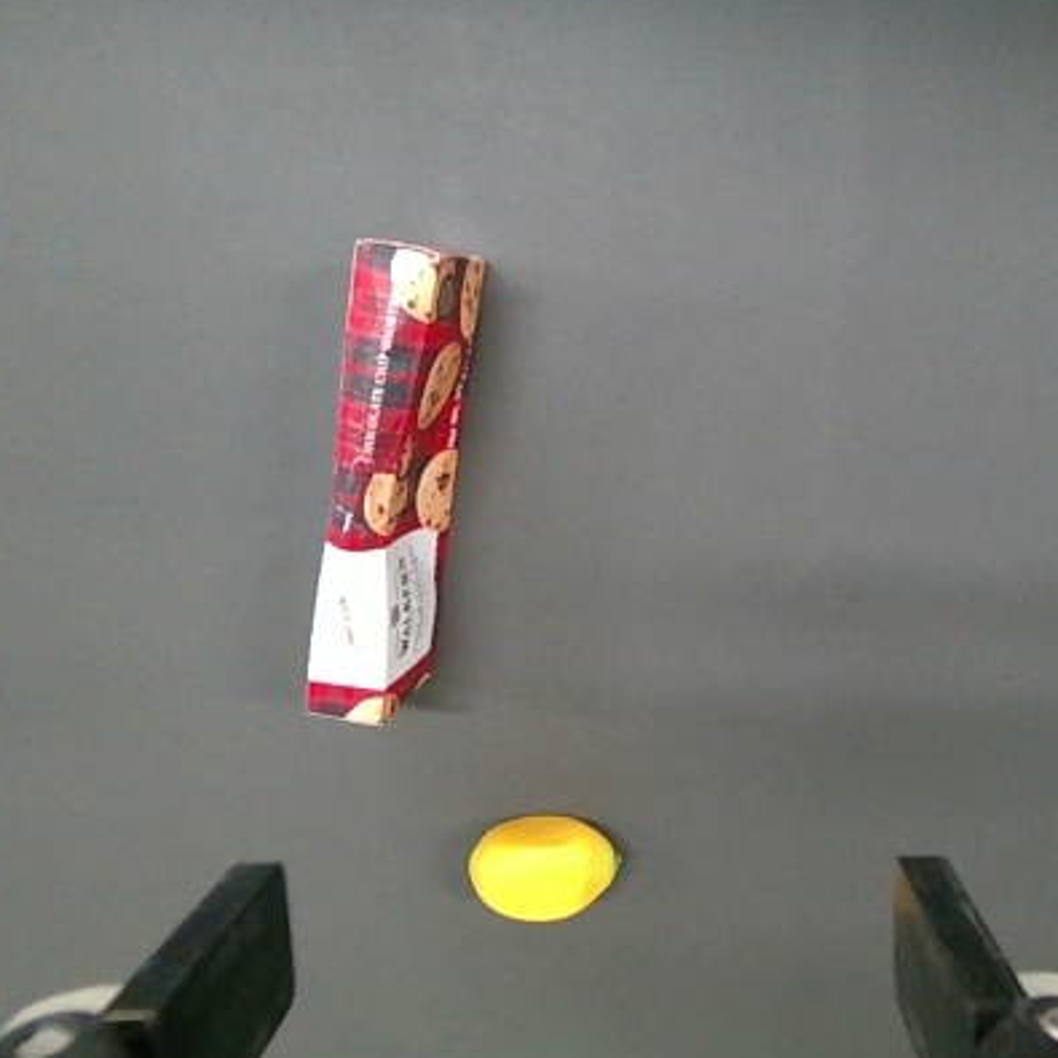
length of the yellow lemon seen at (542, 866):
83 millimeters
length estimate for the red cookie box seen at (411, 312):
229 millimeters
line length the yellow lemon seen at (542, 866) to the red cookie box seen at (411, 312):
302 millimeters
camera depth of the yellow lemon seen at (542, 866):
567 millimeters
